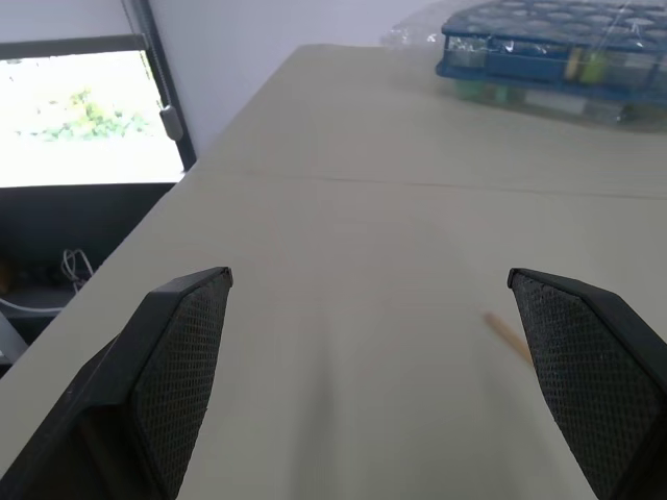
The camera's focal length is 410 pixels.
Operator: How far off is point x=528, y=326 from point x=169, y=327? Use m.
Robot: 0.078m.
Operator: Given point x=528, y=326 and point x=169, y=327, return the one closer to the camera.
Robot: Point x=169, y=327.
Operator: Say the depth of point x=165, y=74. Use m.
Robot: 0.977m.
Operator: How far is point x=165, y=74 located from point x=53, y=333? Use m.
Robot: 0.930m.
